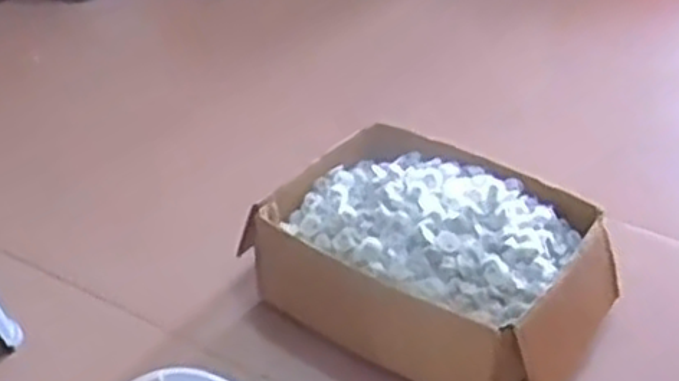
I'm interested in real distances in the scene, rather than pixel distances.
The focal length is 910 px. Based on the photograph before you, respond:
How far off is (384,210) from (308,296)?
15.8 centimetres

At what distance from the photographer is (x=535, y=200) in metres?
1.277

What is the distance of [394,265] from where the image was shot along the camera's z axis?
120.3 cm

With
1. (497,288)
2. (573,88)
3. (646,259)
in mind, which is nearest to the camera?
(497,288)

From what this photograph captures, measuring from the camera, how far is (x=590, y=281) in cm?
122.7

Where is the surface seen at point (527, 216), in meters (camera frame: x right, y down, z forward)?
(0.261, 0.036, 1.248)

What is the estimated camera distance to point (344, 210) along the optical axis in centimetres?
128.1

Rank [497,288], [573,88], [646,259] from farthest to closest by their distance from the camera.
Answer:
1. [573,88]
2. [646,259]
3. [497,288]

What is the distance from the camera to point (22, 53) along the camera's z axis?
84.98 inches

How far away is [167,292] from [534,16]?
1.251 metres

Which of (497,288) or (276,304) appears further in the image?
(276,304)

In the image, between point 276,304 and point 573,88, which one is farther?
point 573,88

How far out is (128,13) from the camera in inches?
85.40

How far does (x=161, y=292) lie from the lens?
55.79 inches

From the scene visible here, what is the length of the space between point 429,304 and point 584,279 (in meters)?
0.228

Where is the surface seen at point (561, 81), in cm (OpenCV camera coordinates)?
(54.5, -26.7, 220.5)

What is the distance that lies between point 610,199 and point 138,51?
1.145 meters

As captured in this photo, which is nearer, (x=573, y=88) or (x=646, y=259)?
(x=646, y=259)

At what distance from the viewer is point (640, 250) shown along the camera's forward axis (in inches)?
51.22

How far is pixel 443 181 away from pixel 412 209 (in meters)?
0.076

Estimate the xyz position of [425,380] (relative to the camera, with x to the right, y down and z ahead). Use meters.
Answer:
(0.114, 0.252, 1.197)

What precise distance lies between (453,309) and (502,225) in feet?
0.486

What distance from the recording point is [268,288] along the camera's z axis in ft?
4.293
